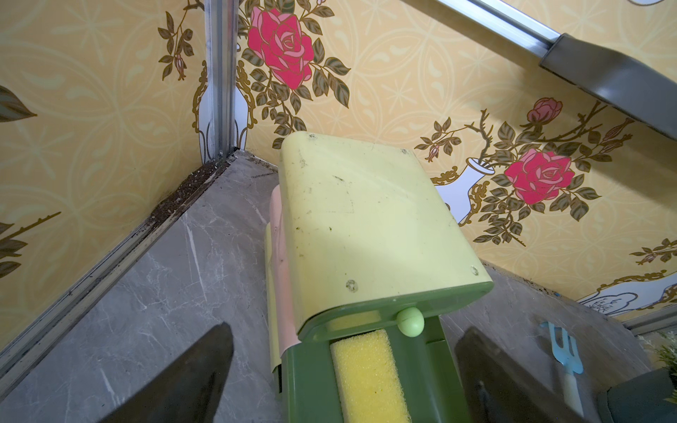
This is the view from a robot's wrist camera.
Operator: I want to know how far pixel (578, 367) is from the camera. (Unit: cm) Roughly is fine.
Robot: 46
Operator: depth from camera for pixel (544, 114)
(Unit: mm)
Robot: 409
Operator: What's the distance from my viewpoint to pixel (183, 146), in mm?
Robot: 456
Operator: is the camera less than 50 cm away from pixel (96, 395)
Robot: Yes.
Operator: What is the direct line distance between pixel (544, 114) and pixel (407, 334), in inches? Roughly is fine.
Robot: 17
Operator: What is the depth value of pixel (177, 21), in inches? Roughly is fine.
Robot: 13
